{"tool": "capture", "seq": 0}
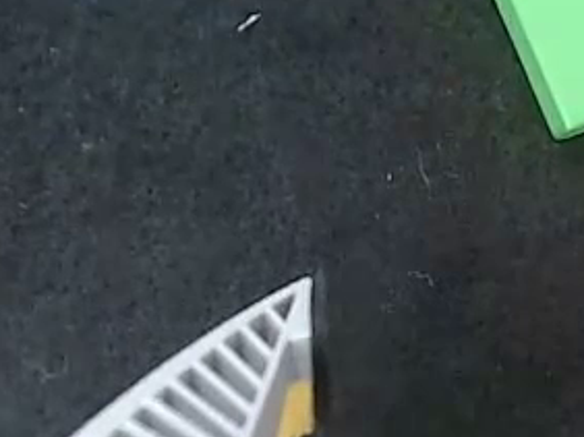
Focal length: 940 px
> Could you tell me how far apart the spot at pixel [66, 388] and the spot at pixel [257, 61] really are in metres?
0.061
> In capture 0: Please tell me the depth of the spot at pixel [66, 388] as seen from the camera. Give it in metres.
0.153
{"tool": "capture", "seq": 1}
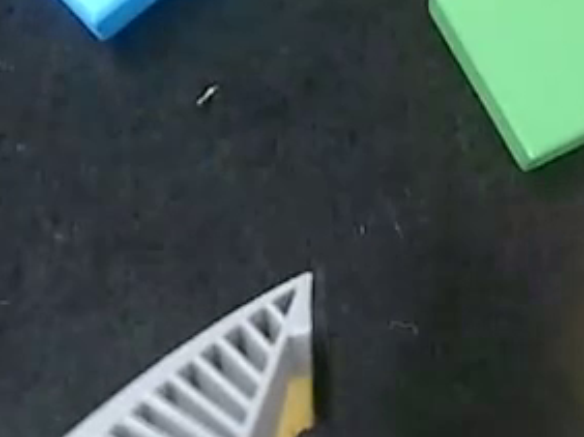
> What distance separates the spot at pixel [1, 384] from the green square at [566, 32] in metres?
0.109
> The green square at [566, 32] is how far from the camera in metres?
0.154
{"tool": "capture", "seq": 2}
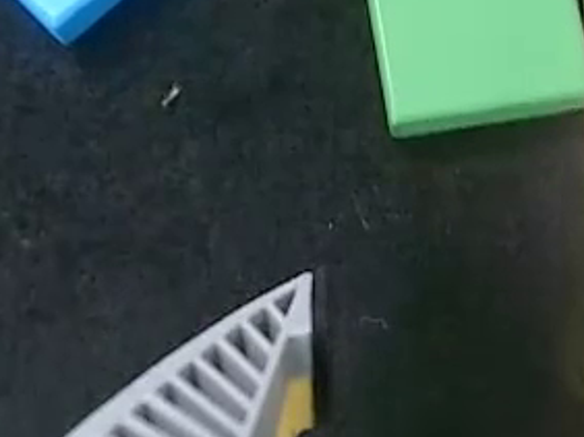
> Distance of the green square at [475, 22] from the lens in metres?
0.155
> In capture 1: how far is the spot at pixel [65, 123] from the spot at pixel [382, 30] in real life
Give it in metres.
0.058
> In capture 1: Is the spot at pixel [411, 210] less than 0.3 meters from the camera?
yes
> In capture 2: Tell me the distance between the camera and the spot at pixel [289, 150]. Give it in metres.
0.162
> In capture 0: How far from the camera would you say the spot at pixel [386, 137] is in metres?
0.159
